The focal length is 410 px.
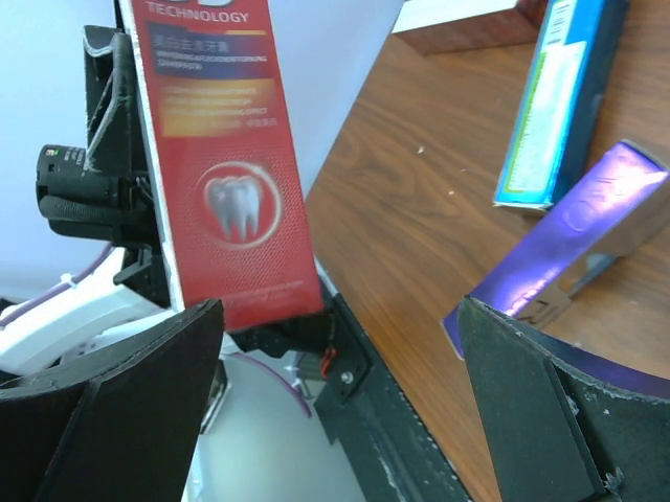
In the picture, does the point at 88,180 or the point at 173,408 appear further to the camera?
the point at 88,180

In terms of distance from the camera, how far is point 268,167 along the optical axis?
181 mm

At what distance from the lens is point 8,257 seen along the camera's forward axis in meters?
0.618

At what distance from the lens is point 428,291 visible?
1.433 feet

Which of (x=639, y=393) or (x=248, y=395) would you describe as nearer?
(x=639, y=393)

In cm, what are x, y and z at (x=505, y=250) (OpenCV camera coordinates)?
(14.6, -0.6, 37.2)

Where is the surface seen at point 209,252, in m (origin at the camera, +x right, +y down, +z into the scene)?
(-0.058, -0.002, 0.178)

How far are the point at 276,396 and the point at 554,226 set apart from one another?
489 mm

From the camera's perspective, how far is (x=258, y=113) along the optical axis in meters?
0.175

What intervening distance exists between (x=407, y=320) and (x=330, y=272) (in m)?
0.184

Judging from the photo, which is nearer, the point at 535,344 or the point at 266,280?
the point at 535,344

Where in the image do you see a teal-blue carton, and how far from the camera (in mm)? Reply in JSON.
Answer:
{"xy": [555, 105], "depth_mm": 318}

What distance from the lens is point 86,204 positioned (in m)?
0.302

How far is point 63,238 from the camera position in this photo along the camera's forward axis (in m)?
0.632

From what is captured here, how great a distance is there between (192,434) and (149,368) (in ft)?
0.121

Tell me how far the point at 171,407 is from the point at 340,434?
0.419 meters

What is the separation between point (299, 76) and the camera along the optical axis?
650 millimetres

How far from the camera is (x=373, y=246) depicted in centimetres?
53.7
